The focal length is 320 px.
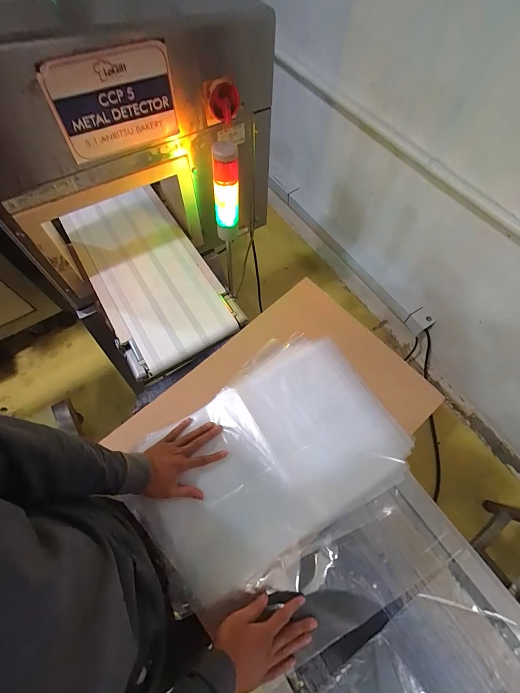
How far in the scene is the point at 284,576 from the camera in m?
0.54

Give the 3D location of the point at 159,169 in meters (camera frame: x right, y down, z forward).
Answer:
(-0.220, -0.387, 0.696)

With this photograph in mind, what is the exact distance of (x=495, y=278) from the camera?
1.03m

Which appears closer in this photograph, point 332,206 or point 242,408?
point 242,408

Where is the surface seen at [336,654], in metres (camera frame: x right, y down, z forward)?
(0.122, 0.490, 0.505)

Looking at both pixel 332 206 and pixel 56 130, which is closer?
pixel 56 130

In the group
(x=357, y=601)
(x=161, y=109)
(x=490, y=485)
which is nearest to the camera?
(x=357, y=601)

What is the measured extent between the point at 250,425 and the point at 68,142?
2.025 ft

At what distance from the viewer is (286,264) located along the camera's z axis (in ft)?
5.66

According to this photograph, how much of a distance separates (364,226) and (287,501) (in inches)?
50.02

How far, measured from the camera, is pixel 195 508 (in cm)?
57.4

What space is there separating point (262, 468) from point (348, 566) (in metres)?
0.21

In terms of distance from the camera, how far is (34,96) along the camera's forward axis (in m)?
0.50

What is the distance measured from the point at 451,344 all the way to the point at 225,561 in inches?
46.51

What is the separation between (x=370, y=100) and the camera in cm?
108.4

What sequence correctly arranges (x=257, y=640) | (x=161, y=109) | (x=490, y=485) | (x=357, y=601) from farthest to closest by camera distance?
(x=490, y=485), (x=161, y=109), (x=357, y=601), (x=257, y=640)

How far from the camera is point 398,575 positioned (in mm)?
542

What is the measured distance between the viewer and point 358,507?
583 millimetres

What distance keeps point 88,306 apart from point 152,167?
39.6 centimetres

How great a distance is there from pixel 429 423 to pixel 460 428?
0.439 feet

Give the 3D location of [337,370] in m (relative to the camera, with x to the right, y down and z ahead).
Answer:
(0.163, 0.050, 0.668)

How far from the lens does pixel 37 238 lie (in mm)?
656

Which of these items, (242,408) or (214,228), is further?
(214,228)
